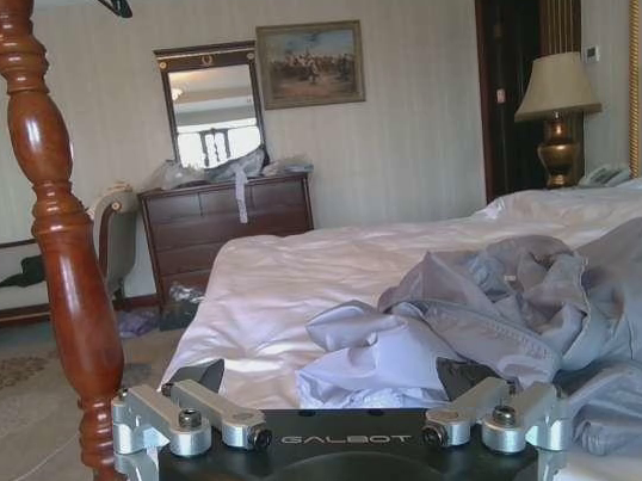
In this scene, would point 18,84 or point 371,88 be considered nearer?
point 18,84

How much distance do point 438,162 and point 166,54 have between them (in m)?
2.32

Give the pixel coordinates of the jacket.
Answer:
[519, 314]

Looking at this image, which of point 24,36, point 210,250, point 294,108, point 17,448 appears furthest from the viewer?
point 294,108

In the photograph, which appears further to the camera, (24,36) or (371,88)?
(371,88)

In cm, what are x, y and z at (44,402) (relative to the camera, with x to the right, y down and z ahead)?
(-126.2, 74.1, 206.4)

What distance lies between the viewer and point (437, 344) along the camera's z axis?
435 mm

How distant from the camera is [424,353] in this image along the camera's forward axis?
409mm

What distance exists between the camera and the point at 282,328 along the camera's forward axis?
28.42 inches

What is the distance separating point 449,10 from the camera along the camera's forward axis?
12.777 ft

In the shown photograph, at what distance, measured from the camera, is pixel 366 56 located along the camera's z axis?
3825 millimetres

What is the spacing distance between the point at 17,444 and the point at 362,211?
2892 millimetres

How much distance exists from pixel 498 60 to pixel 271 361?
3877 millimetres

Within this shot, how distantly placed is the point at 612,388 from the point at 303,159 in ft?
10.38

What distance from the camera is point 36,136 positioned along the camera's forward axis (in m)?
0.69

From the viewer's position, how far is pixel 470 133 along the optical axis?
4037mm

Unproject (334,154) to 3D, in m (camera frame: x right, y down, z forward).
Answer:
(0.110, -0.699, 3.872)

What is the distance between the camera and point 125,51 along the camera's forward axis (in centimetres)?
352.2
